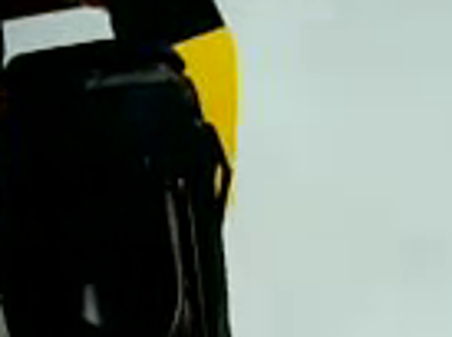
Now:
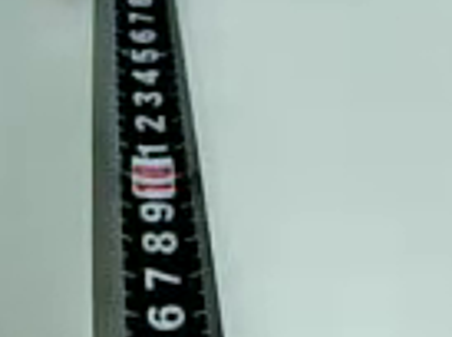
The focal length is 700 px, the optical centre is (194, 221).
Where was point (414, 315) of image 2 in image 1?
out of view
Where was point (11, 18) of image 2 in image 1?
out of view
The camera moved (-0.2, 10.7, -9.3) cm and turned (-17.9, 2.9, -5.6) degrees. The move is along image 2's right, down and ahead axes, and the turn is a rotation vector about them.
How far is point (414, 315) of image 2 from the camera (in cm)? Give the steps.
In image 1: out of view, so can't triangulate
Depth by eye ≈ 16.3 cm
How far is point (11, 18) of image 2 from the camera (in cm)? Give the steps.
In image 1: out of view, so can't triangulate
Depth by eye ≈ 23.7 cm
